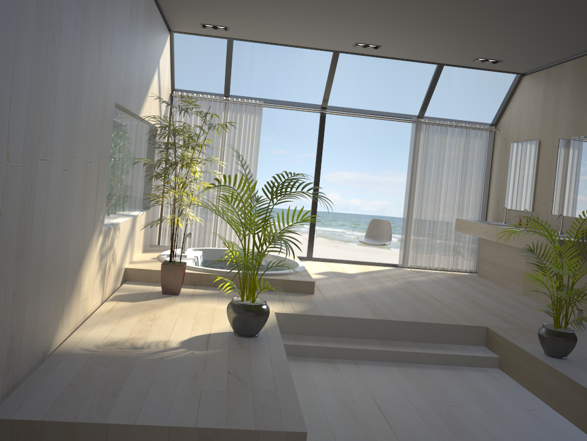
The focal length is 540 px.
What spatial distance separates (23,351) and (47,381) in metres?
0.19

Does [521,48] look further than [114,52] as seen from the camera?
Yes

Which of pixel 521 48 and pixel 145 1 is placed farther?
pixel 521 48

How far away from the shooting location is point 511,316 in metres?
5.22

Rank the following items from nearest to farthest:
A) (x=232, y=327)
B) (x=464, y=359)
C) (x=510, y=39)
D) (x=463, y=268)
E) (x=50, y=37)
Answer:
(x=50, y=37), (x=232, y=327), (x=464, y=359), (x=510, y=39), (x=463, y=268)

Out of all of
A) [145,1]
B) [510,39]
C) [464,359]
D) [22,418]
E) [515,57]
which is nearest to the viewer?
[22,418]

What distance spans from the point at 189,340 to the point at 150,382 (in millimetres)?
735

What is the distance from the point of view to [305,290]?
5.34 metres

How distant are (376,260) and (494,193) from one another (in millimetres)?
10437

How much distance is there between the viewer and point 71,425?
7.69 feet

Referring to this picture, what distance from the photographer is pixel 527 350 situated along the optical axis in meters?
4.11

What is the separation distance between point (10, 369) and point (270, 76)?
1573cm

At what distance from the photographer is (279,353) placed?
3.49m

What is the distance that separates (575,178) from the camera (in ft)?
19.0

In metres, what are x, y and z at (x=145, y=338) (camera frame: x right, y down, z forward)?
(-0.95, 0.75, 3.53)

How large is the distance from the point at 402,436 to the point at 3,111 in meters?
2.59

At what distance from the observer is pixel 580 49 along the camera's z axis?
5621 mm

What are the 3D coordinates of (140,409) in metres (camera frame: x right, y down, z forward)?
(-0.69, 0.86, 2.52)

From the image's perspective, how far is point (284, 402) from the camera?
2745mm

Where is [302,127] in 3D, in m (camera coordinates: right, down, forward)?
(0.31, -3.04, 17.61)

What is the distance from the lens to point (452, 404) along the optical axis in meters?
3.62

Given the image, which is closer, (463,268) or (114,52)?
(114,52)

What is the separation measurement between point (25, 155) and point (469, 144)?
20.7ft
